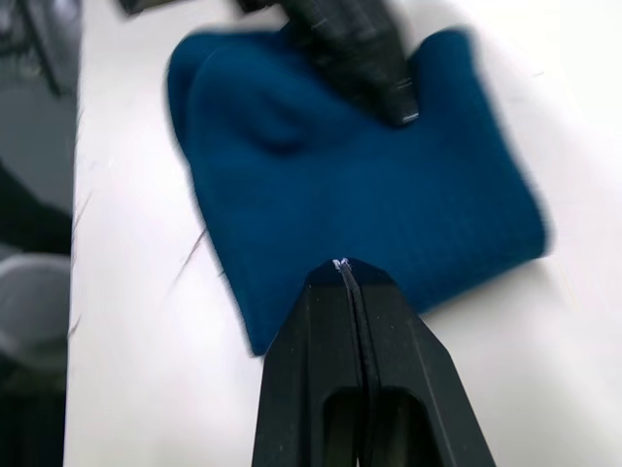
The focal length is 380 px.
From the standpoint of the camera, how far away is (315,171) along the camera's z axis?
0.400 ft

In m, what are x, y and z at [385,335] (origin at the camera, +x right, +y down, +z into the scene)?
(0.013, 0.018, 0.065)

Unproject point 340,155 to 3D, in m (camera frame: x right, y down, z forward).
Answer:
(0.010, -0.024, 0.125)

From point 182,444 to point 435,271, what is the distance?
0.087 metres

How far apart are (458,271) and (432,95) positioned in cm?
6.1

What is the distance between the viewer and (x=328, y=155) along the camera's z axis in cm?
12.5

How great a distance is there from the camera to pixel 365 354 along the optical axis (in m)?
0.062

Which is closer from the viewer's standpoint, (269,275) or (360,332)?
(360,332)

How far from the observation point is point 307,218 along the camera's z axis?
0.373ft

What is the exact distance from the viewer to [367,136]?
128 mm

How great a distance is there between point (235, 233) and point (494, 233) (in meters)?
0.071

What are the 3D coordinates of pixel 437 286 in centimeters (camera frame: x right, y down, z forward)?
(3.4, 1.5, 10.1)

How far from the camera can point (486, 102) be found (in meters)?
0.121

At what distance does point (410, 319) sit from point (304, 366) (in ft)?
0.070

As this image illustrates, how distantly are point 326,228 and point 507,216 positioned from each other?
1.97 inches

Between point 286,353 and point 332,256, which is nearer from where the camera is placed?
point 286,353

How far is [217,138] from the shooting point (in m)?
0.118

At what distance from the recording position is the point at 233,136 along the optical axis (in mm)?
119

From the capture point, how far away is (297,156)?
0.123 meters

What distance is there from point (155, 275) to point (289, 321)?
82 millimetres

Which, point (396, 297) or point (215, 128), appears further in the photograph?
point (215, 128)
